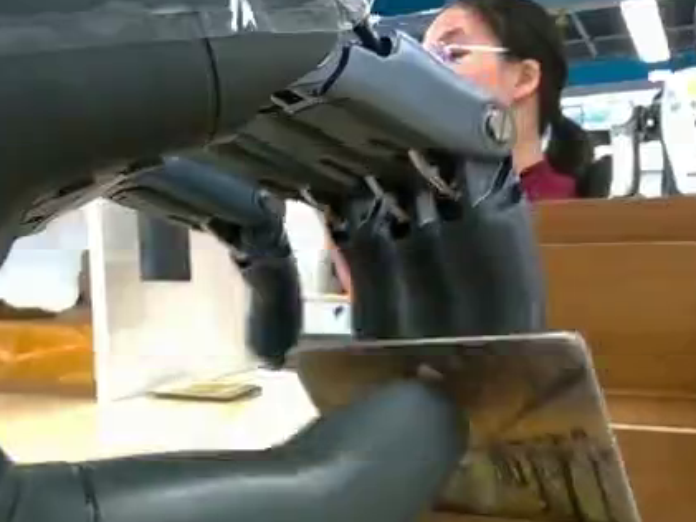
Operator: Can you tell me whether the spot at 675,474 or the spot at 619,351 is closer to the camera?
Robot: It looks like the spot at 675,474 is nearer.
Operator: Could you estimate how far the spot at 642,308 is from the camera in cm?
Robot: The camera is 26.1 cm from the spot at 642,308.
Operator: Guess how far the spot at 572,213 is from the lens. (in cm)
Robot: 29.8 cm from the camera.
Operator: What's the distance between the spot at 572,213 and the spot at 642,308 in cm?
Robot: Best guess: 5.6 cm.
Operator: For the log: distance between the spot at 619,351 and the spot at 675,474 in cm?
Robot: Looks like 11.9 cm.
